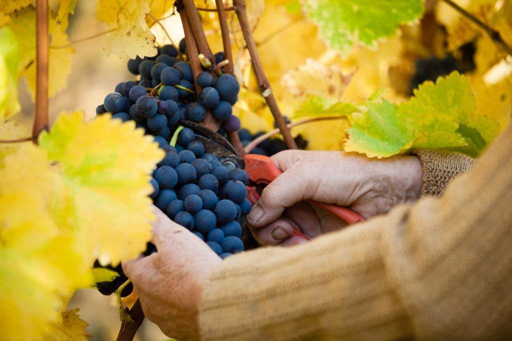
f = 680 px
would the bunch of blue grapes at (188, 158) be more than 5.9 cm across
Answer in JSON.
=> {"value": true}
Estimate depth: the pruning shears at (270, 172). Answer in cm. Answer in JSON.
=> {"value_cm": 54.8}
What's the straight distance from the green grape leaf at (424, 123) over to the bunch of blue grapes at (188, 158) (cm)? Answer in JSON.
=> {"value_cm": 20.6}
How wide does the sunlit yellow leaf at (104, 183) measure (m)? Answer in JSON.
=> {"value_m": 0.093}
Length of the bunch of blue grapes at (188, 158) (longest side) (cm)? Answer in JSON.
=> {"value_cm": 16.2}
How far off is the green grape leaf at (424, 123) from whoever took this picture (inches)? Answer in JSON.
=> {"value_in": 22.4}
